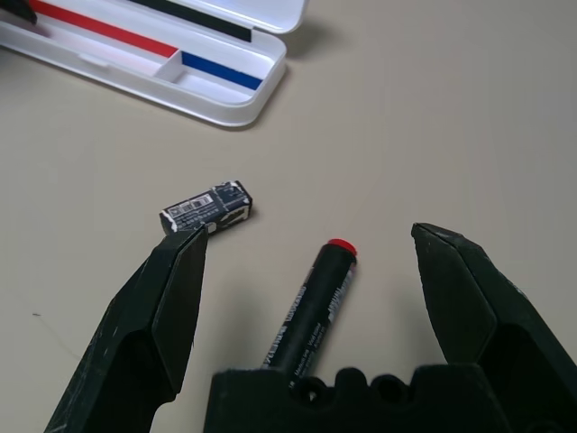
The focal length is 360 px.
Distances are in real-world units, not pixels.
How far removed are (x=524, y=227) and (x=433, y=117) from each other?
9.7cm

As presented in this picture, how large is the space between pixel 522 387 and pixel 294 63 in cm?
24.9

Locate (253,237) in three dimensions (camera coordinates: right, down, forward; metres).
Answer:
(-0.015, 0.011, 0.179)

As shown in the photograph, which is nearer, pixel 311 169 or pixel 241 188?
pixel 241 188

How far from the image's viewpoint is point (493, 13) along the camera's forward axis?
0.38 m

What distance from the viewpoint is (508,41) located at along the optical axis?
349 mm

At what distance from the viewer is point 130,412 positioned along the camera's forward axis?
72mm

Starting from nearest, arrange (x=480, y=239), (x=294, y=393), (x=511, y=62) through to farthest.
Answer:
1. (x=294, y=393)
2. (x=480, y=239)
3. (x=511, y=62)

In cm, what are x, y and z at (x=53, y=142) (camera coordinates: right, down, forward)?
(-12.2, -3.9, 18.8)

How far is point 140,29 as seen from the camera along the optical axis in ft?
0.83

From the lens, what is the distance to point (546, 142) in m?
0.26

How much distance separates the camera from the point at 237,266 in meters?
0.17

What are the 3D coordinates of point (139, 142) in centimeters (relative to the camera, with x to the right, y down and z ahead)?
(-8.1, -4.1, 19.9)

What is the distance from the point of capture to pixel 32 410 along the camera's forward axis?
123 mm

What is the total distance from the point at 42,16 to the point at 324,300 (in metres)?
0.27

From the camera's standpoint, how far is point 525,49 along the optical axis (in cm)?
34.5

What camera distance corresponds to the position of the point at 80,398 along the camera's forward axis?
0.06m

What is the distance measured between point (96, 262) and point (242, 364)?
78mm

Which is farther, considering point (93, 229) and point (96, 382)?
point (93, 229)

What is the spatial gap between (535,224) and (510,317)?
0.576 feet

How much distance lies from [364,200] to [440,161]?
0.222 ft

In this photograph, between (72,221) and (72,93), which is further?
(72,93)

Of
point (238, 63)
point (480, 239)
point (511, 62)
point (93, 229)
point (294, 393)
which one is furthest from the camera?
point (511, 62)
